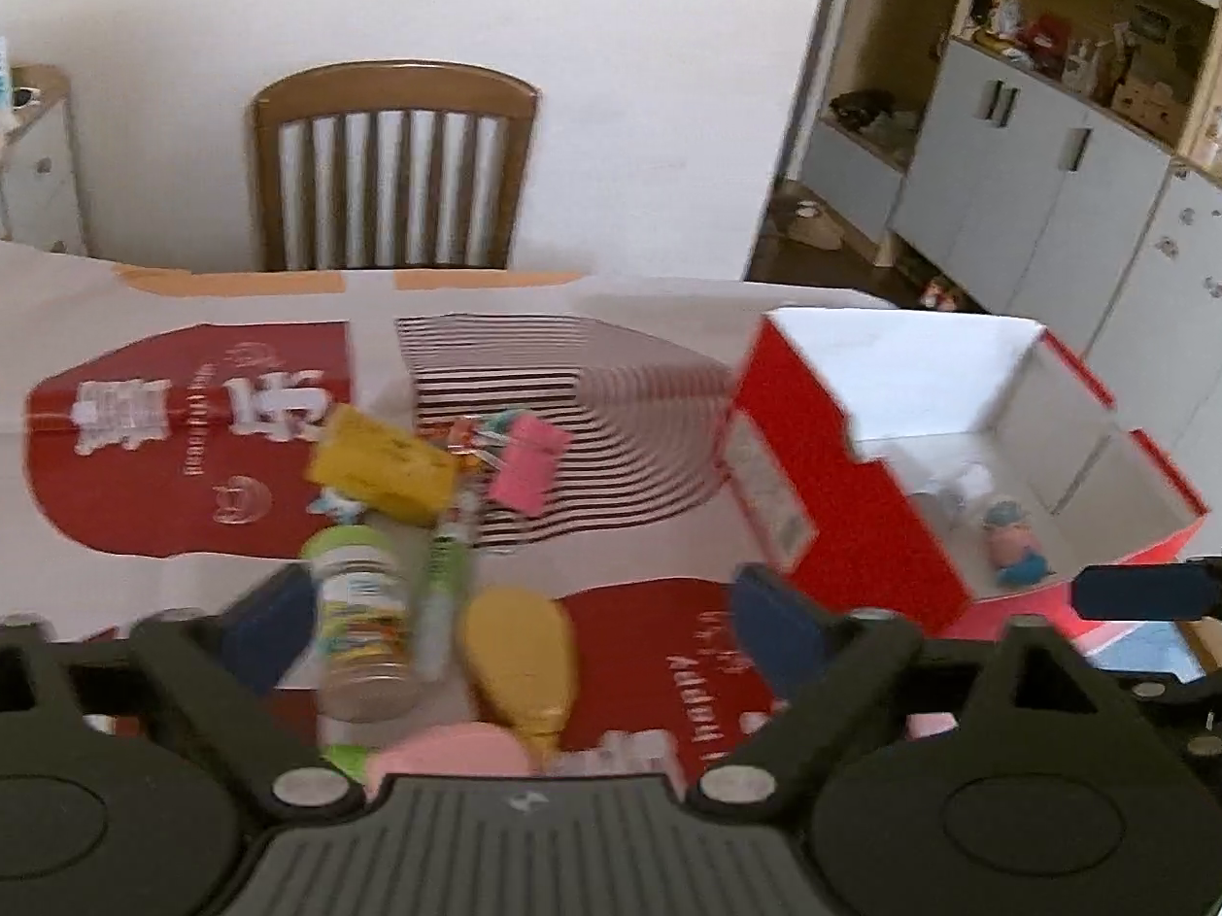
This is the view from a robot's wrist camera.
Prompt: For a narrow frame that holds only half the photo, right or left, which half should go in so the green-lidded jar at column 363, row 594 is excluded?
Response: Right

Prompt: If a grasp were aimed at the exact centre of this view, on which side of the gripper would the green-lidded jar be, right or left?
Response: Left

